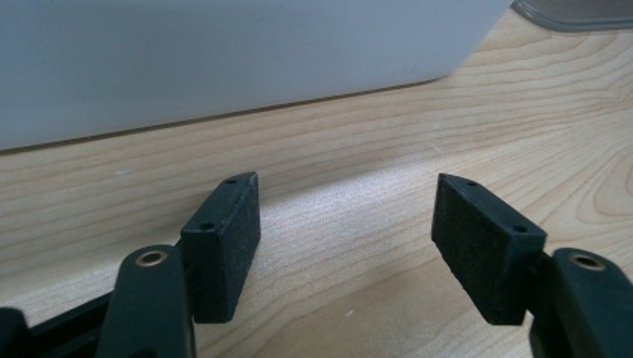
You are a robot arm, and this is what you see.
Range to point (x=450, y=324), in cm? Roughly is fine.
11 cm
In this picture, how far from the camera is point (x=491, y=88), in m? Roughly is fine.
0.18 m
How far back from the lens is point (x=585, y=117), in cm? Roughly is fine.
19 cm
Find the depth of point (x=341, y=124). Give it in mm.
142 mm
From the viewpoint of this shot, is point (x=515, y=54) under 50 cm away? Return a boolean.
true
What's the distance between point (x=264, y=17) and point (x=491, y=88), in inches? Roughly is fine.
6 in
